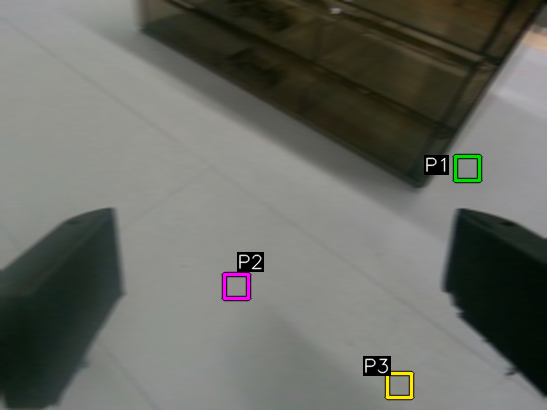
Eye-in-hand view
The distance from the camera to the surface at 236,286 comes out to fifteen centimetres.
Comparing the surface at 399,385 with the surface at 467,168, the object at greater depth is the surface at 467,168.
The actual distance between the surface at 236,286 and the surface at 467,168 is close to fifteen centimetres.
